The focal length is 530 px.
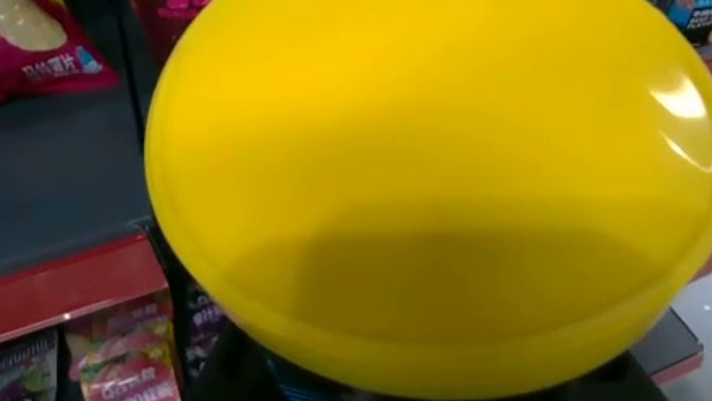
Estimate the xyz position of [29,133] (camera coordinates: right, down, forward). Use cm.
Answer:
(-24.3, -4.9, 39.6)

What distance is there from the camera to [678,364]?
1.06 m

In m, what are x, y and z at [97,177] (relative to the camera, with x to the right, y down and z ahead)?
(-0.174, -0.015, 0.356)

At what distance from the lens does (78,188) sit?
0.35 m

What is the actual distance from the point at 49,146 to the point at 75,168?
0.04m

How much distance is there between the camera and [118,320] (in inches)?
28.37

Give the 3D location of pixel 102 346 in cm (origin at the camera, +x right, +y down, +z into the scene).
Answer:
(-33.7, 19.7, 68.3)

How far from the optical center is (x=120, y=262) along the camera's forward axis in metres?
0.32

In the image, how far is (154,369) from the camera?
0.65 m

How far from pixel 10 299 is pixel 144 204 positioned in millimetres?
94

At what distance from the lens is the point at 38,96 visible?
0.43 m

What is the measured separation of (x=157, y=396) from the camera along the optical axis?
2.072ft

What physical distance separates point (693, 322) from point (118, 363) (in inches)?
49.79

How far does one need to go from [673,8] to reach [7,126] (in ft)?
1.71

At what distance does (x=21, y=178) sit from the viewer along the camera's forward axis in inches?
14.23

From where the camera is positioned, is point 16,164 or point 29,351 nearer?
point 16,164

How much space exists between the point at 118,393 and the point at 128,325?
0.351 ft

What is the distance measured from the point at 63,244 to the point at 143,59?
0.20 metres

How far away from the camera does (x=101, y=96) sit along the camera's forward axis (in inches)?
16.55
